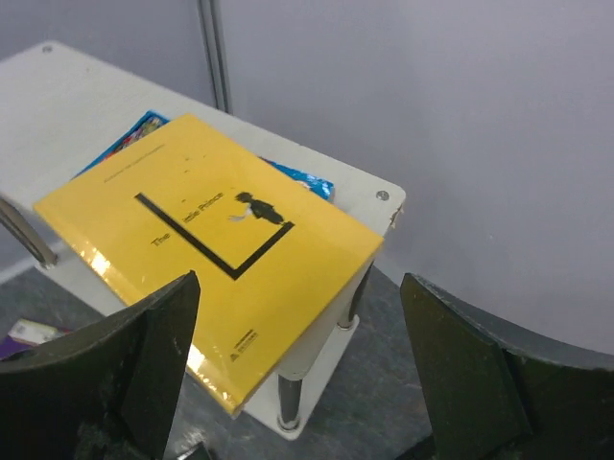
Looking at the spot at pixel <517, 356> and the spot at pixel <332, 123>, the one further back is the spot at pixel <332, 123>.
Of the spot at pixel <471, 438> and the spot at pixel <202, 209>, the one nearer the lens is the spot at pixel <471, 438>.
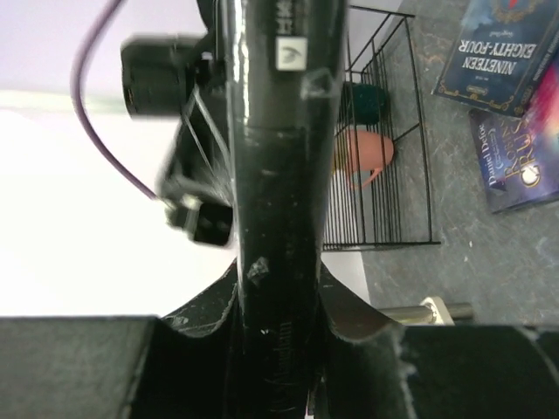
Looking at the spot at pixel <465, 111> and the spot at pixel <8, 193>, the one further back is the spot at pixel <8, 193>.
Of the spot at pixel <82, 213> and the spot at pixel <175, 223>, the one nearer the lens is the spot at pixel <175, 223>.
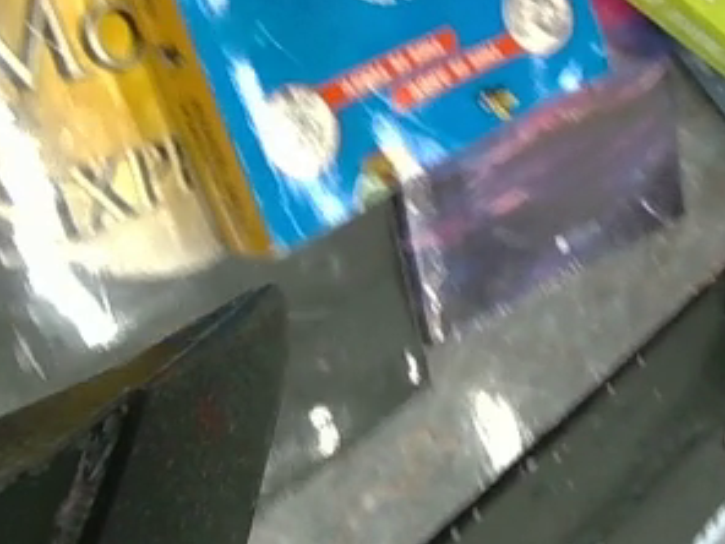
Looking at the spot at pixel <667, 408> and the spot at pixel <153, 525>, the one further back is the spot at pixel <667, 408>.
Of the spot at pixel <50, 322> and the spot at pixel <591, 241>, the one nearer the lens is the spot at pixel <50, 322>.
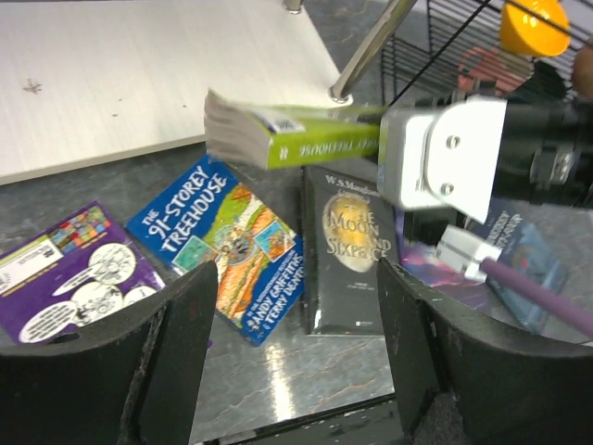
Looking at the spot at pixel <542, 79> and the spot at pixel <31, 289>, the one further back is the spot at pixel <542, 79>.
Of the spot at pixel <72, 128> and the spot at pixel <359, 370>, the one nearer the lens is the spot at pixel <72, 128>.
